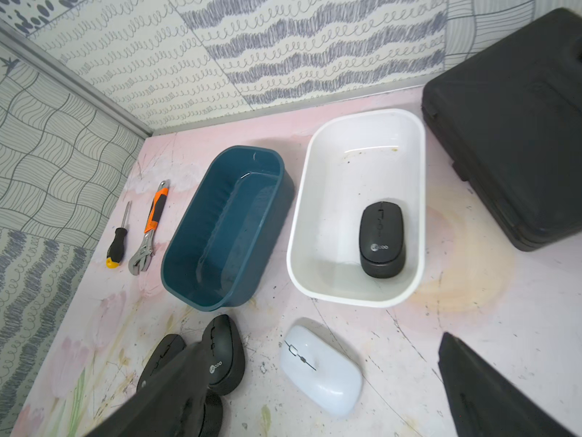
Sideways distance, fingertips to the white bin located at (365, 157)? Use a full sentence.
The off-center distance of the white bin from the gripper centerline is 6.8 centimeters right.
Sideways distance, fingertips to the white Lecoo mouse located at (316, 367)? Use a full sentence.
The off-center distance of the white Lecoo mouse located at (316, 367) from the gripper centerline is 0.7 centimeters left.
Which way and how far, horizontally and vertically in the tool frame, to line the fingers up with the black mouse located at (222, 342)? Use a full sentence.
Aligning the claw with the black mouse located at (222, 342) in the end effector's frame takes 14.1 centimeters left and 21.5 centimeters down.
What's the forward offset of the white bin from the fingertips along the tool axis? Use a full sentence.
Measured along the approach axis, the fingertips are short of the white bin by 33.1 centimeters.
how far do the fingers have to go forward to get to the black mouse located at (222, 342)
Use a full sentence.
Only counting the approach direction, the black mouse located at (222, 342) is forward of the fingertip plane by 16.8 centimeters.
